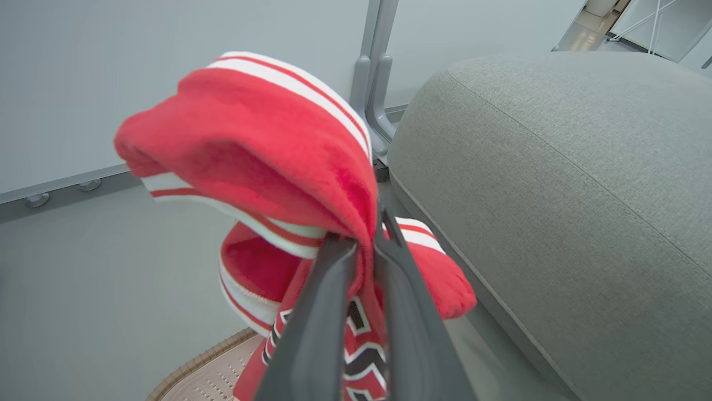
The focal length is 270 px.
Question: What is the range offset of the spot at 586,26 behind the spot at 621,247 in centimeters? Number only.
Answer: 277.3

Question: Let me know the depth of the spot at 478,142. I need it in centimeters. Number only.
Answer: 37.9

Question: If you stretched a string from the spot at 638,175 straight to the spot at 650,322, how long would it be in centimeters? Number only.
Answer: 15.5

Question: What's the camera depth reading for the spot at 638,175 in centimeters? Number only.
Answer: 28.9

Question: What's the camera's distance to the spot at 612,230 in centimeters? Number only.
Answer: 28.0

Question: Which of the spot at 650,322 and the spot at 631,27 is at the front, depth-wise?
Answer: spot at 650,322

